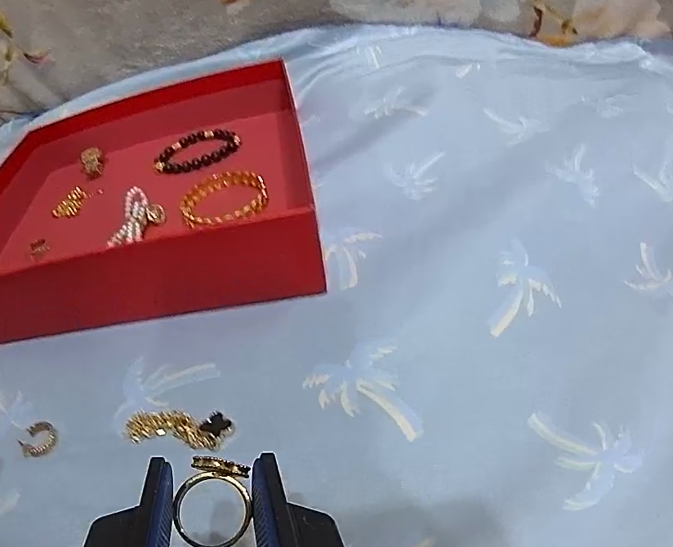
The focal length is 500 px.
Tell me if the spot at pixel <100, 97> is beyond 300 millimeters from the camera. Yep.
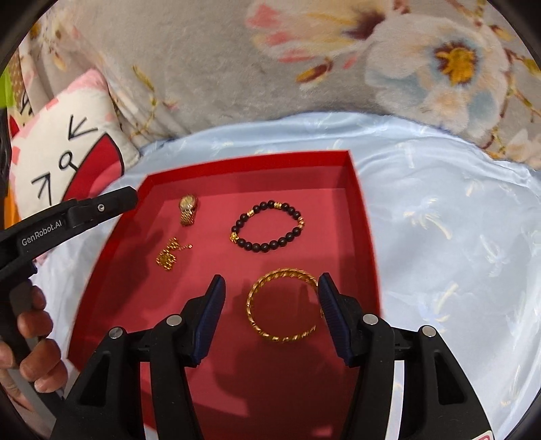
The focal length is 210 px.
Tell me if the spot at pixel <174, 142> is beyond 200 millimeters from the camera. Yep.
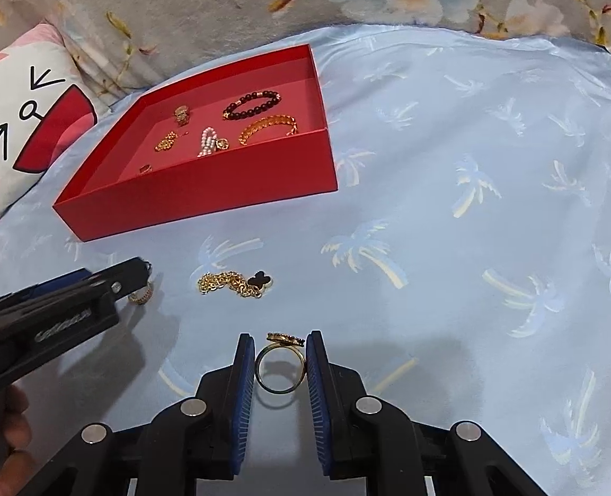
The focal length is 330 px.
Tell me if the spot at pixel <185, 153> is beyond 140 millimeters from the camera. Yep.
